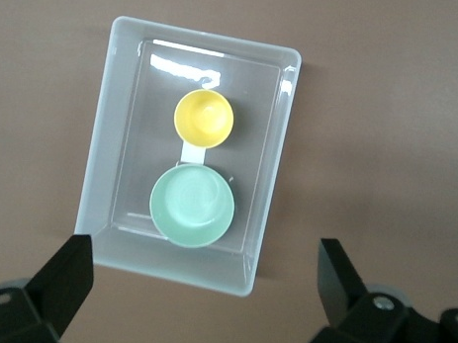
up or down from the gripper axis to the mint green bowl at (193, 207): down
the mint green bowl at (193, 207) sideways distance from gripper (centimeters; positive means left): +4.8
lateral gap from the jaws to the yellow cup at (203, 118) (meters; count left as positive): +0.029
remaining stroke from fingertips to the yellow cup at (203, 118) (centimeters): 38.2
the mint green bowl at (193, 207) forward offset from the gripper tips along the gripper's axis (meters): 0.416
